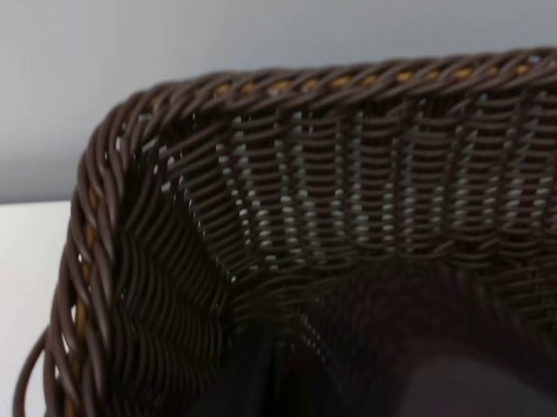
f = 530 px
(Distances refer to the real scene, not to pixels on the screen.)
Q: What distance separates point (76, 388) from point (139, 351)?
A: 2.7 cm
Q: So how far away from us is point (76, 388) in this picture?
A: 12.5 cm
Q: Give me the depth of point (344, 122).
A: 19.2 cm
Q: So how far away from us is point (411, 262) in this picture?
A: 24.2 cm
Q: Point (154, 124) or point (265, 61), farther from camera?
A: point (265, 61)
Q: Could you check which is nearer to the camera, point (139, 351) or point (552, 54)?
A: point (139, 351)
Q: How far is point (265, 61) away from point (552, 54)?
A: 11.5 cm
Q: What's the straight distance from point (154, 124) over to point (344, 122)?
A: 6.7 cm
